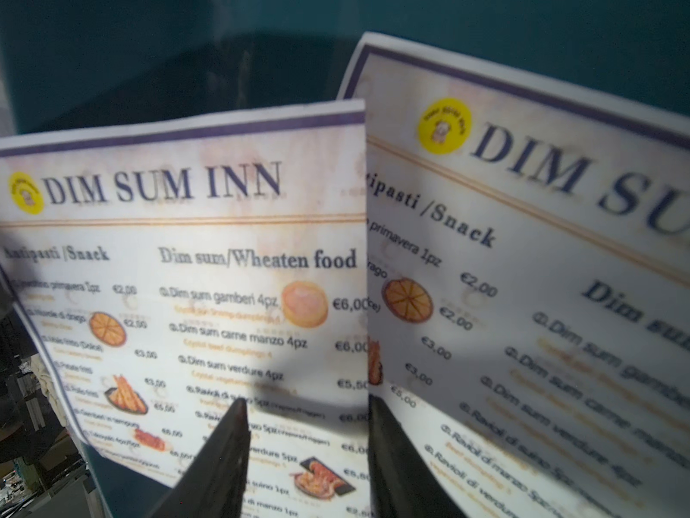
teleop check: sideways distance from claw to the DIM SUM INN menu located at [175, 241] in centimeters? left: 3.6
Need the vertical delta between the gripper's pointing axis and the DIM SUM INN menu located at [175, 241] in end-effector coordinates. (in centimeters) up: 5.5
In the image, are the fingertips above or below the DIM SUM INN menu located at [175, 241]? below
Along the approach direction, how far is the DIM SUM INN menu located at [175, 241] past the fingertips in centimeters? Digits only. 0.8
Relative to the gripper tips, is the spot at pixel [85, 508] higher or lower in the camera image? lower
